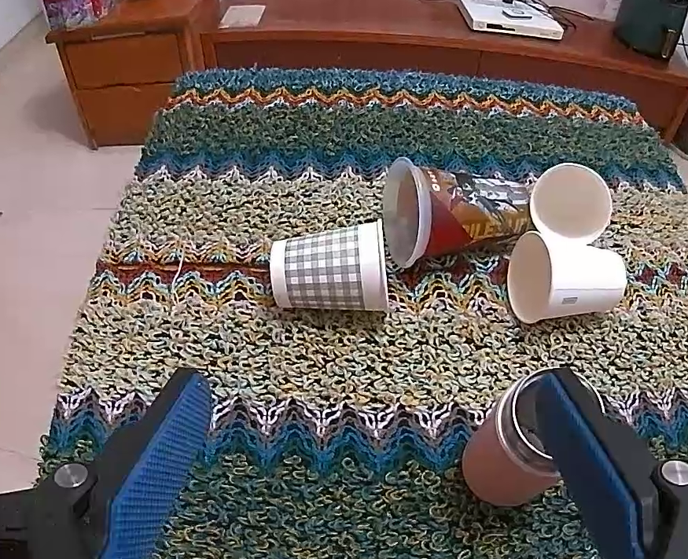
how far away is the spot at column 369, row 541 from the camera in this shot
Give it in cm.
About 28.5 centimeters
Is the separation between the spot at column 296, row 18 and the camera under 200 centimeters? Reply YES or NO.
YES
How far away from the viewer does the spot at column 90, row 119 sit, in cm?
About 138.7 centimeters
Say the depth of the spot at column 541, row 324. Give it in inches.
About 15.0 inches
